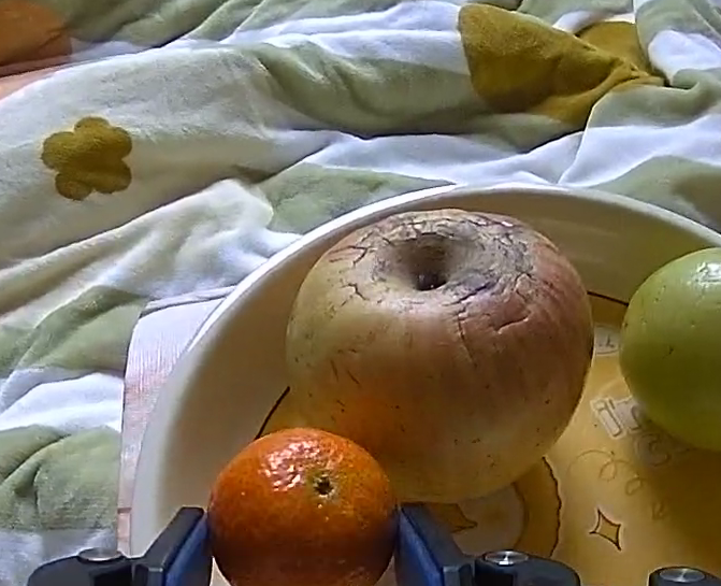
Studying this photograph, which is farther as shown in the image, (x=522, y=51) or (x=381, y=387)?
(x=522, y=51)

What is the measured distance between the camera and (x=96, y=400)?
43.7cm

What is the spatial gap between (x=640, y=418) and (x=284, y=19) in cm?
53.6

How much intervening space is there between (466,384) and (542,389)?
0.058 ft

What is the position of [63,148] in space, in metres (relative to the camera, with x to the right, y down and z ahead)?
(-0.205, -0.103, 0.527)

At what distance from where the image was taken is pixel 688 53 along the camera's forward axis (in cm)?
58.1

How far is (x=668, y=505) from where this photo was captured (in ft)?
0.641

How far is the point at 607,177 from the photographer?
0.507m

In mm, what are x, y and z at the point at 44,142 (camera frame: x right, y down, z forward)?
(-220, -108, 527)

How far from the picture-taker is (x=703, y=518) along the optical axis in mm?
191

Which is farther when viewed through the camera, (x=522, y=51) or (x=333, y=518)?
(x=522, y=51)

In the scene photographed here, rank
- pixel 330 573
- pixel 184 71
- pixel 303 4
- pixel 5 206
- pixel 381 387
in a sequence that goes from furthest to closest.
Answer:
pixel 303 4, pixel 184 71, pixel 5 206, pixel 381 387, pixel 330 573

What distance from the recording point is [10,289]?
494 mm

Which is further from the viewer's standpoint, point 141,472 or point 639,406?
point 639,406

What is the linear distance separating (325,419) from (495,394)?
37mm

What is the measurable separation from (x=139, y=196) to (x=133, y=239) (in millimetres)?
37

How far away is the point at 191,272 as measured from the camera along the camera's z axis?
50.8 centimetres

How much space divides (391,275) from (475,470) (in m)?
0.045

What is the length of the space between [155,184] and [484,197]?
363mm

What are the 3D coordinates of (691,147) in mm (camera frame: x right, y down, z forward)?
(215, -96, 484)

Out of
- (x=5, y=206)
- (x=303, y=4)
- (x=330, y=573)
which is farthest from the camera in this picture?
(x=303, y=4)

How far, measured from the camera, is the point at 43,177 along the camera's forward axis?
0.519 meters

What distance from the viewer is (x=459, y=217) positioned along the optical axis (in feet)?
0.613
